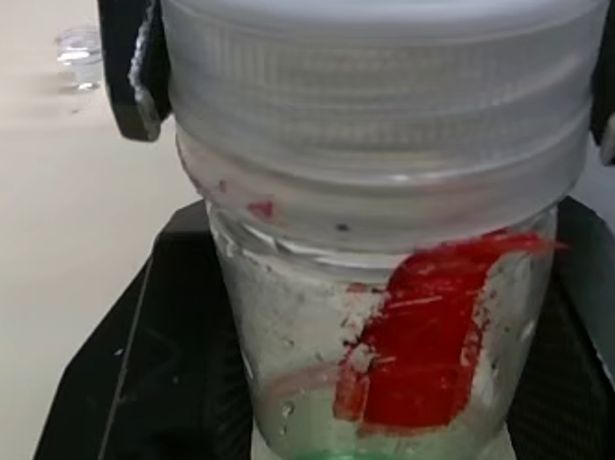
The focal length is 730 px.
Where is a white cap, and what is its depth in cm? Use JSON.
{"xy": [386, 41], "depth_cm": 5.1}
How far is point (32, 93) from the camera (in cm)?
43.1
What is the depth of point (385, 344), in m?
0.060
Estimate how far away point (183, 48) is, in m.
0.059
